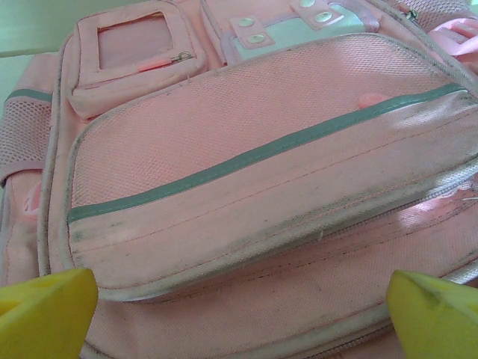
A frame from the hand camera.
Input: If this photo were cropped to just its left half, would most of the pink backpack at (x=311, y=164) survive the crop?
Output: No
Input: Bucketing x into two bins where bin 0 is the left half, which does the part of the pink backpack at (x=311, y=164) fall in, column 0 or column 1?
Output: Column 1
